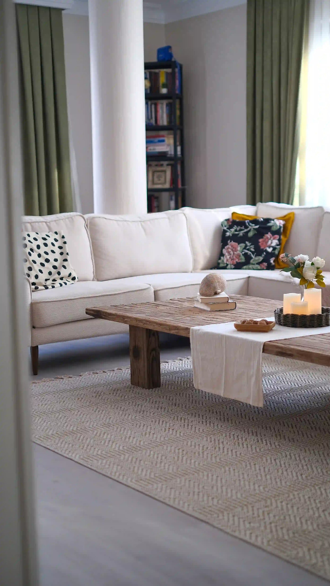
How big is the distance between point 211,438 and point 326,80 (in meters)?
3.94

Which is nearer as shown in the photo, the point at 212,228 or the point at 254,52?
the point at 212,228

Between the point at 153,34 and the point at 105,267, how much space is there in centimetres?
360

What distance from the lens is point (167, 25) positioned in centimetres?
693

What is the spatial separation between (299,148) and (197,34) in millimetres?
1799

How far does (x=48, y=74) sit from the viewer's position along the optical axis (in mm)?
6074

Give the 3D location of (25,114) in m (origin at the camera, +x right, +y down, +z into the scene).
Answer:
(-1.26, -1.61, 6.01)

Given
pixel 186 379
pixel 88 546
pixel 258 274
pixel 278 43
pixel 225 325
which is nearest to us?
pixel 88 546

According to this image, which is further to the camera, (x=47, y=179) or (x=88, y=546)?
(x=47, y=179)

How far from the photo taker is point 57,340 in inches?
143

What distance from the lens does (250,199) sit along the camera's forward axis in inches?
243

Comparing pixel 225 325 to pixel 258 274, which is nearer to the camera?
pixel 225 325

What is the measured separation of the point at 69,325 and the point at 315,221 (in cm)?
199

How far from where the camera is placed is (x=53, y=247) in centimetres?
404

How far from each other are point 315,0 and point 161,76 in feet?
5.41

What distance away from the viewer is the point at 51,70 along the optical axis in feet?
20.0

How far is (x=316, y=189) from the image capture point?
5.70 m

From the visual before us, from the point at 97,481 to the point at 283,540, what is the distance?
689 mm

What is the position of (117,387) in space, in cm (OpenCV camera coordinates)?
(-24, 47, 333)

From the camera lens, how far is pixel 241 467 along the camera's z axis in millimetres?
2262

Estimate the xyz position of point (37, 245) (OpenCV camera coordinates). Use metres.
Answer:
(-0.76, -0.28, 3.96)

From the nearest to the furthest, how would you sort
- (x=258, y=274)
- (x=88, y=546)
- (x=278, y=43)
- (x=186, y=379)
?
(x=88, y=546) → (x=186, y=379) → (x=258, y=274) → (x=278, y=43)

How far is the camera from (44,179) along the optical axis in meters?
6.12
